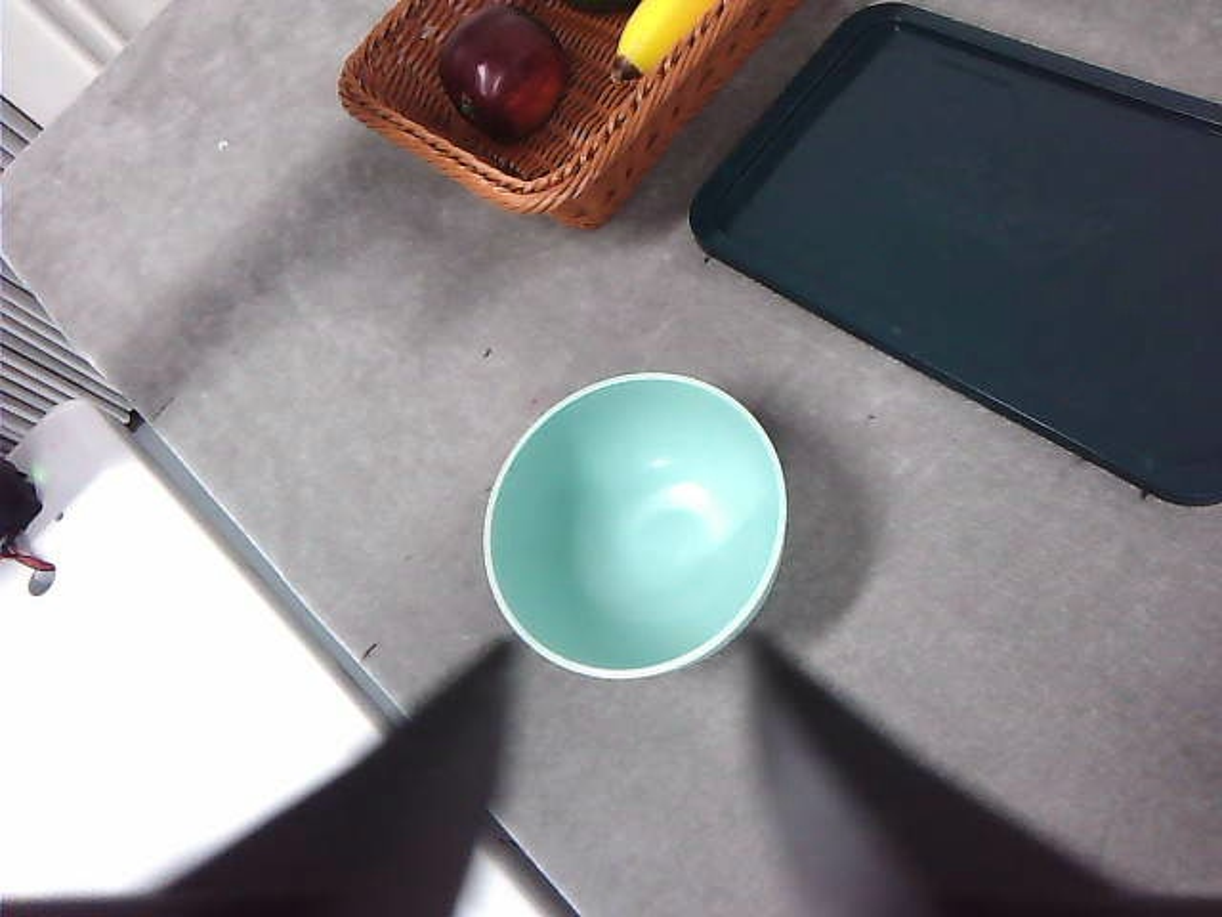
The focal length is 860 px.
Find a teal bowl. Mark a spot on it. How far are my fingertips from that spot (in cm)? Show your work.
Where the fingertips would meet: pixel (633, 662), depth: about 12.3 cm
Teal bowl: pixel (636, 524), depth: about 38.1 cm
Ahead = object depth - fingertip depth = 38.1 - 12.3 = 25.8 cm
Right of the fingertips: about 0.4 cm
Down from the fingertips: about 0.1 cm
Straight-line distance = sqrt(ahead^2 + right^2 + down^2) = sqrt(25.8^2 + 0.4^2 + 0.1^2) = 25.8 cm
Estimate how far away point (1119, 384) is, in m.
0.333
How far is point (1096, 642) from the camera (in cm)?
30.5
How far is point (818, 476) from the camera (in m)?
0.363
